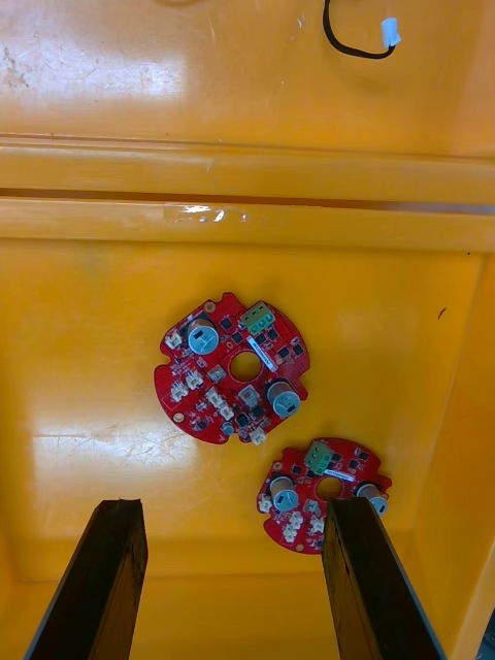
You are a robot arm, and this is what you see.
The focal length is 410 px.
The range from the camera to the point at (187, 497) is 11.1 in.
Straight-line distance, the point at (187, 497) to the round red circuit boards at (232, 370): 4.2 in.
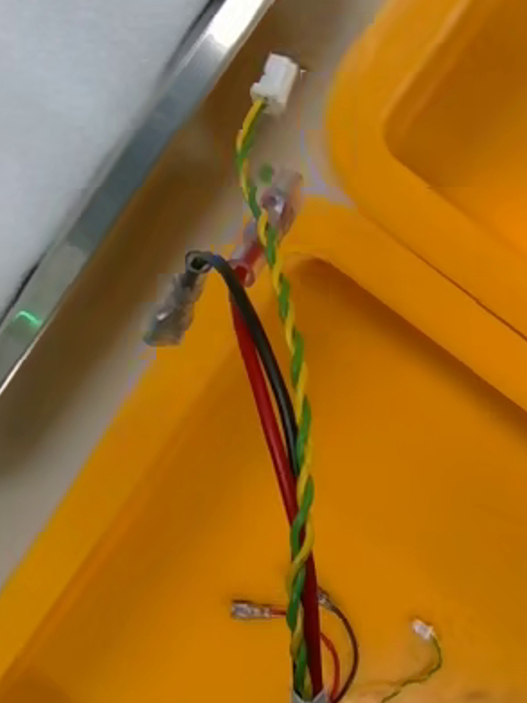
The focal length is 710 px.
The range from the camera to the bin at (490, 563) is 10.6 in.
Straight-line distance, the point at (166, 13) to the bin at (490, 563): 8.9 in.
